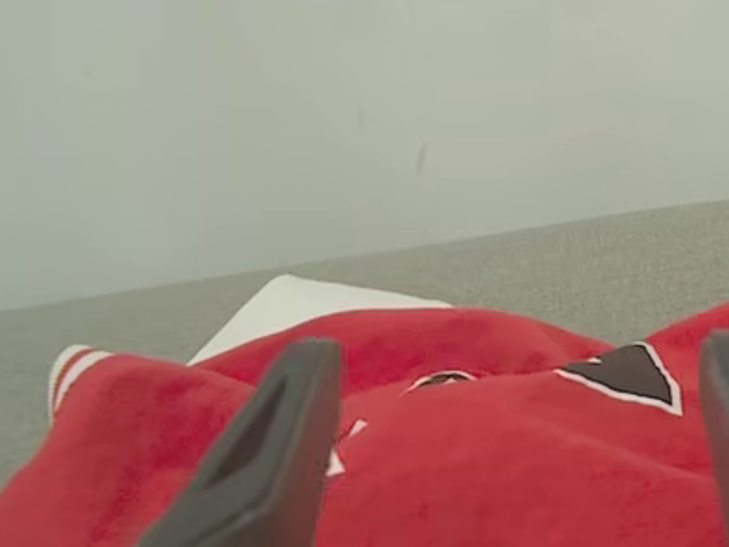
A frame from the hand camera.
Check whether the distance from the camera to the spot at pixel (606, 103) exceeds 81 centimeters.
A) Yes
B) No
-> B)
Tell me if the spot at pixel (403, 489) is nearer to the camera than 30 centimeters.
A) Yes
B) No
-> A)
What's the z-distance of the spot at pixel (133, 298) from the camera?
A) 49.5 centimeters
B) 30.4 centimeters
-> A)
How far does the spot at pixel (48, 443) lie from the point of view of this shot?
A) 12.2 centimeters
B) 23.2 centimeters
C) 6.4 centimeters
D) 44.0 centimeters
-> B)
